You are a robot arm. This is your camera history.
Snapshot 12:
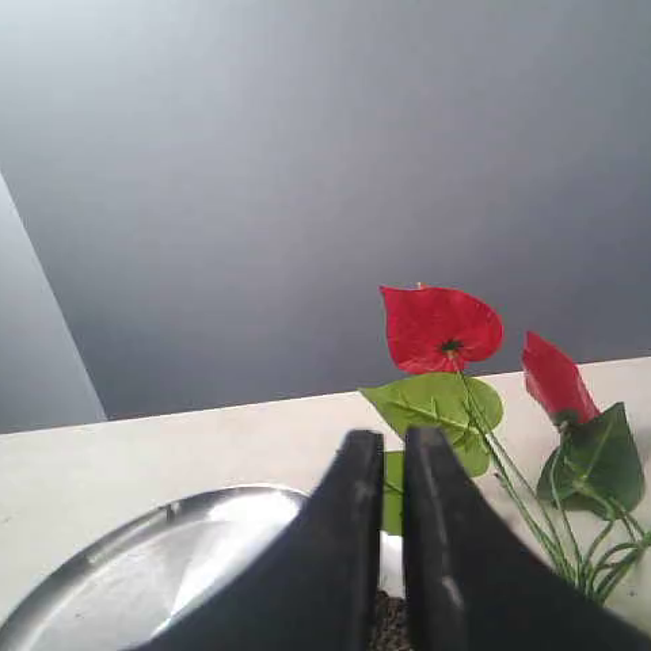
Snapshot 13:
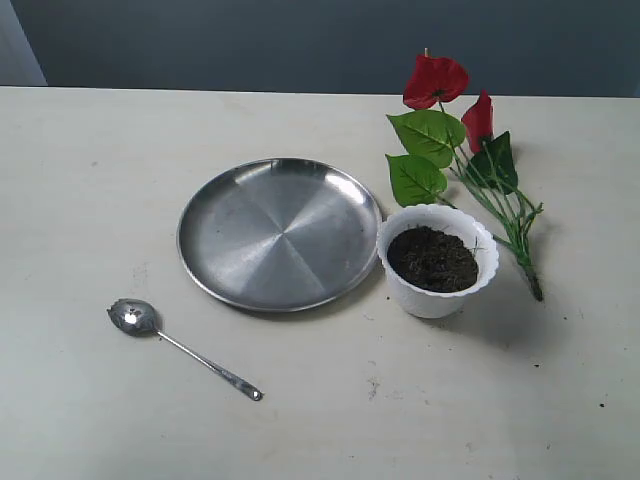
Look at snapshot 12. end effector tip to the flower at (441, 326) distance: 42 centimetres
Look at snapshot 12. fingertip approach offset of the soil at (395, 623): 15 centimetres
